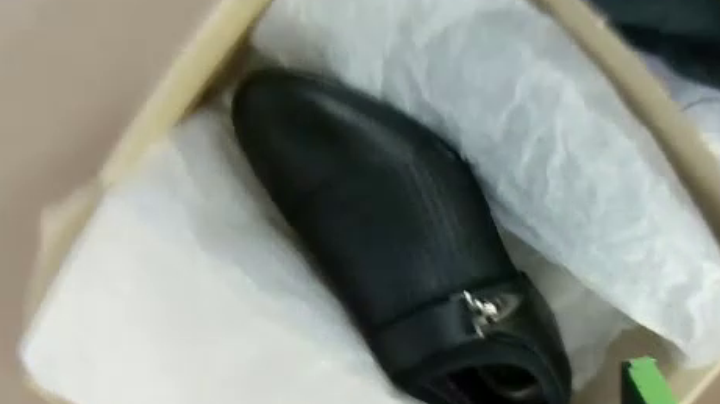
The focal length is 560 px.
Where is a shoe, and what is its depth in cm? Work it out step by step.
Pixel: (397, 275)
Edge pixels: (340, 300), (489, 206)
Size in pixels = √((489 − 340)² + (300 − 206)²) = 176 px
Real size ≈ 9.0 cm
Depth = focal length × real size / size in pixels = 560 × 9.0 / 176 = 28.6 cm
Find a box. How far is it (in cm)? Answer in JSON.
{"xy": [167, 109], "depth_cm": 24.8}
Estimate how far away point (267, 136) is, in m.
0.27
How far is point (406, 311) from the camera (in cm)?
27.4
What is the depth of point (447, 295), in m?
0.27
